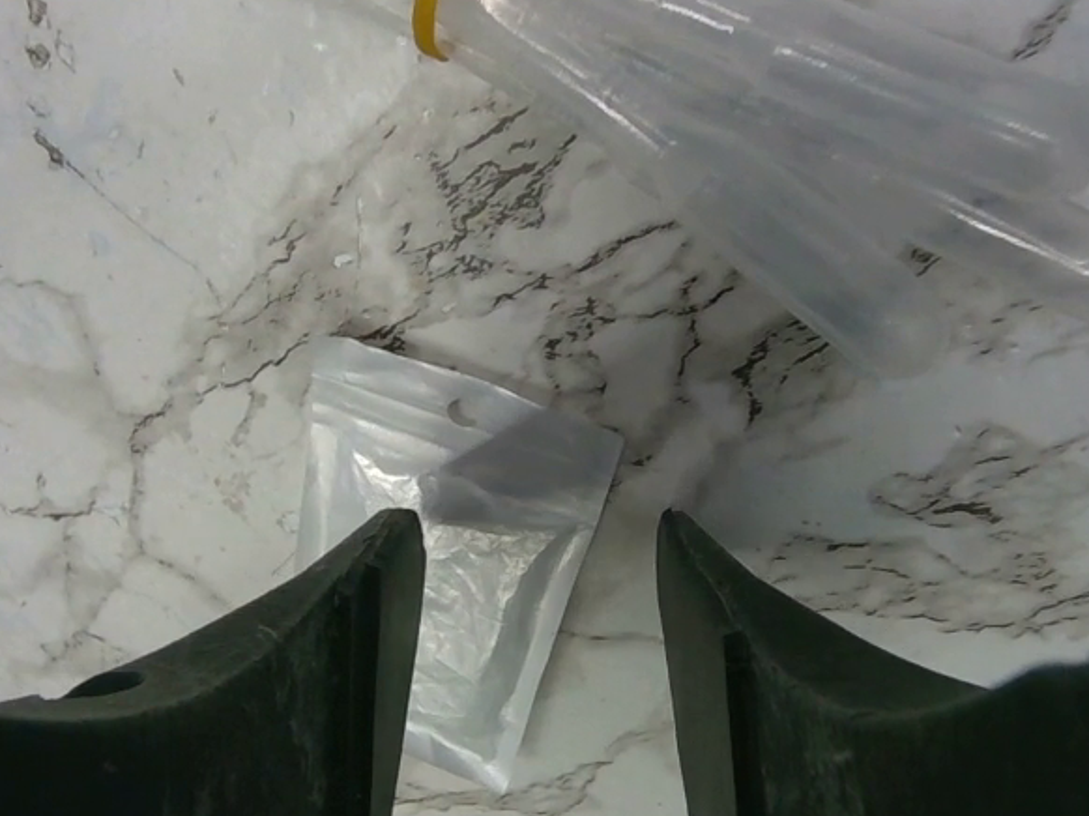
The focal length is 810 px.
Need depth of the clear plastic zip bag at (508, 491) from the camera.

15.7 cm.

